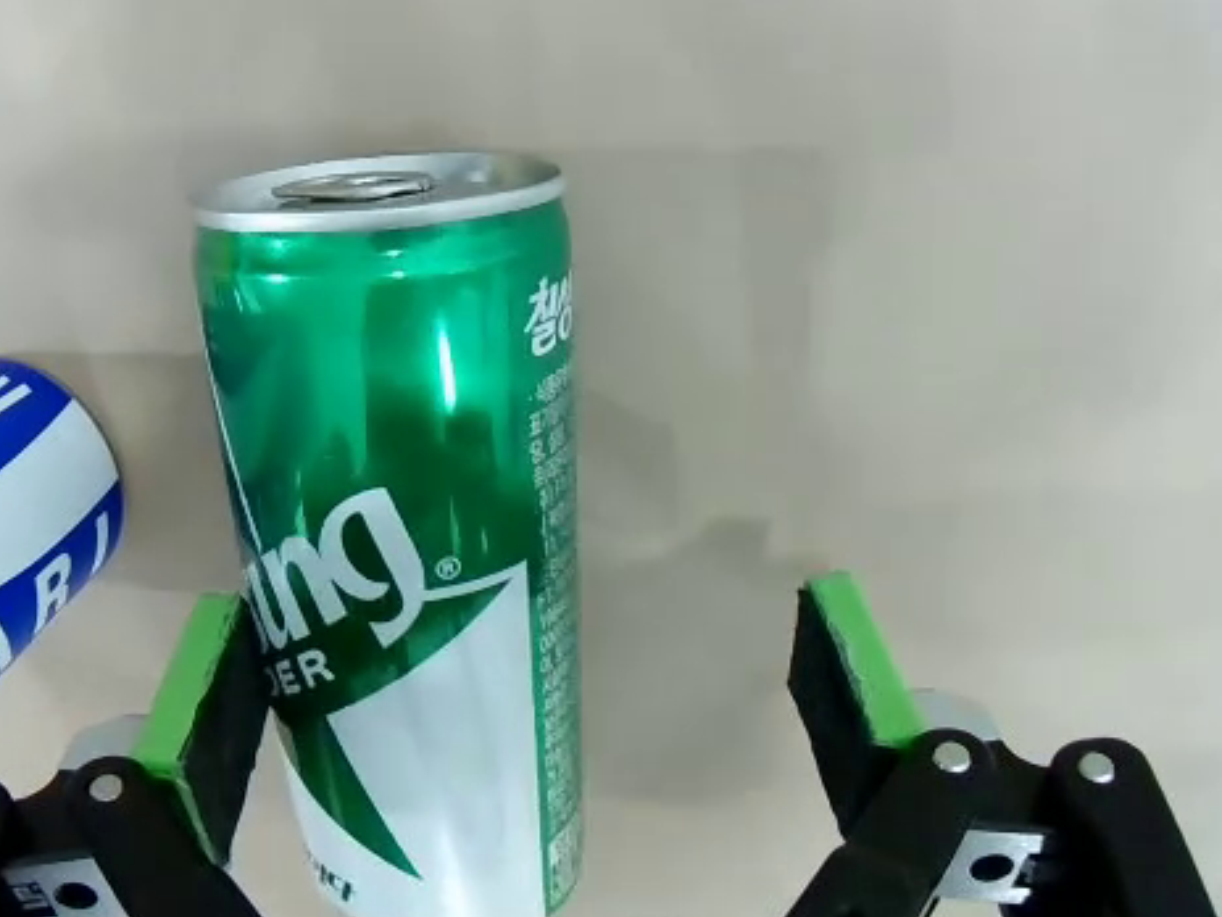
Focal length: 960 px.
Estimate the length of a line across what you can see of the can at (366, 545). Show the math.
True size ≈ 4.3 cm
Endpoints: (243, 549), (575, 540)
Apparent size = √((575 - 243)² + (549 - 540)²) = 332 px
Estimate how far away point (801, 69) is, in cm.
14.0
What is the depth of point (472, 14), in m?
0.144
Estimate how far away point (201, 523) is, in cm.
18.1
